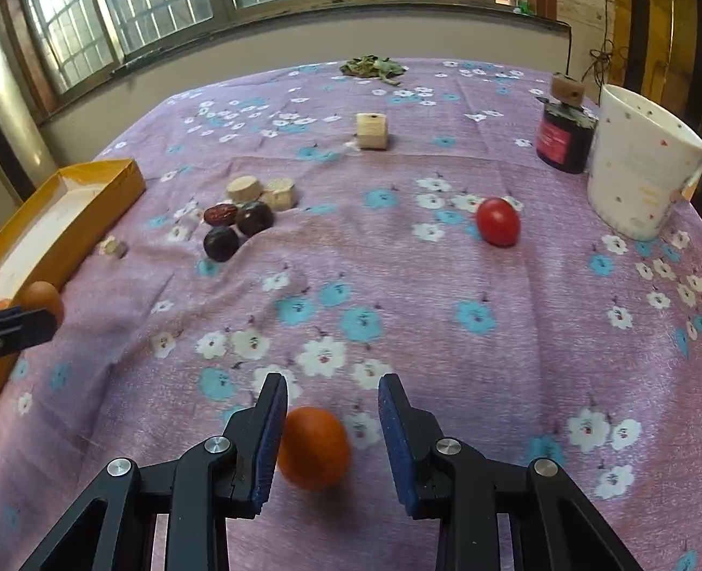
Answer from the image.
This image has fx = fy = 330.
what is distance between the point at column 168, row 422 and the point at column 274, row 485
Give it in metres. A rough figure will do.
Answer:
Just about 0.07 m.
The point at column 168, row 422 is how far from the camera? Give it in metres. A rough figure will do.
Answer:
Roughly 0.15 m from the viewpoint.
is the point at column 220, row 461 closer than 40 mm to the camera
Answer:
No
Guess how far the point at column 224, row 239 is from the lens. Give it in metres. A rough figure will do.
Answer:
Its depth is about 0.22 m.
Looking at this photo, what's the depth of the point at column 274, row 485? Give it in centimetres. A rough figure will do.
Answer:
13 cm.
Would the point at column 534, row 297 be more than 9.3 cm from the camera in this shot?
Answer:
Yes
